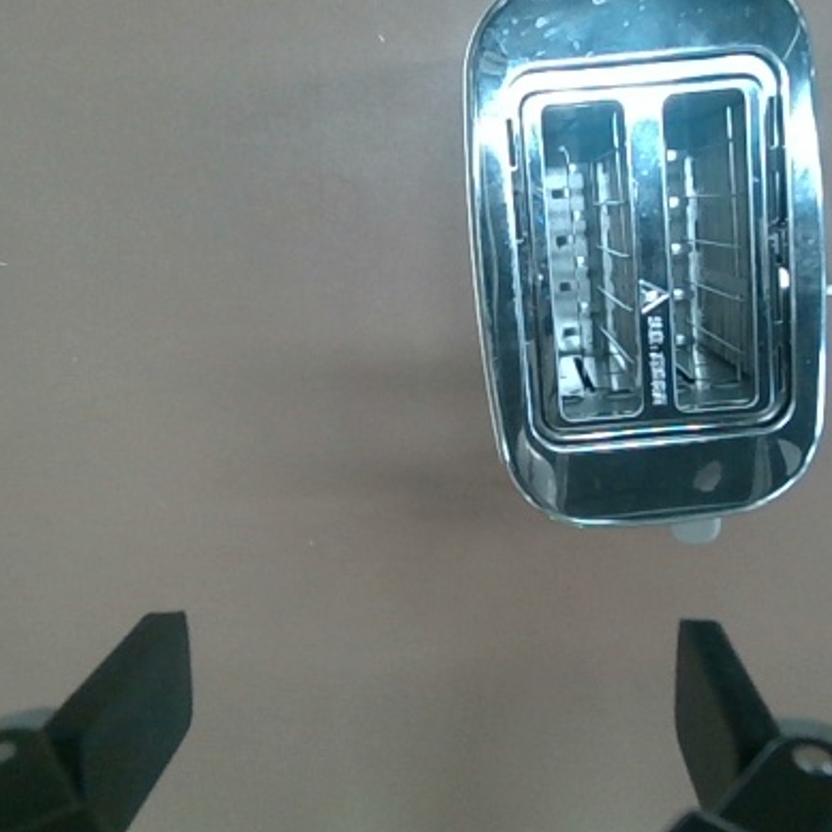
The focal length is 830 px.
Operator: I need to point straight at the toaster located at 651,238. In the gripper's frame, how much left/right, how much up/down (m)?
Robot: Go 0.081 metres right and 0.079 metres up.
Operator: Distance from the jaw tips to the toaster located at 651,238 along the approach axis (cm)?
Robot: About 20.8 centimetres, forward only.
